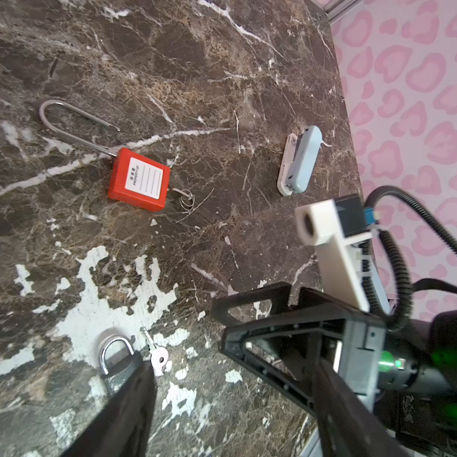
On which side, left or right, of the fingers is the small grey padlock? left
How far should I advance the hand so its fingertips are level with the small grey padlock? Give it in mm. Just the number. 71
